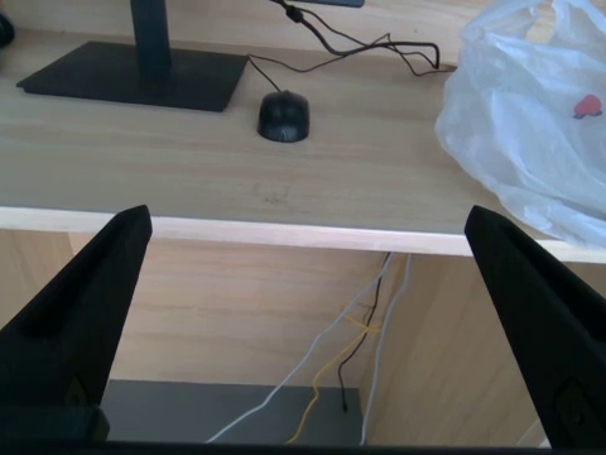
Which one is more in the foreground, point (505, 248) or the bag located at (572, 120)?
Point (505, 248).
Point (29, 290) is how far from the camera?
707 millimeters.
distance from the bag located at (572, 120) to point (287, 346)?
903 millimeters.
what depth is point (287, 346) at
1071 millimeters.
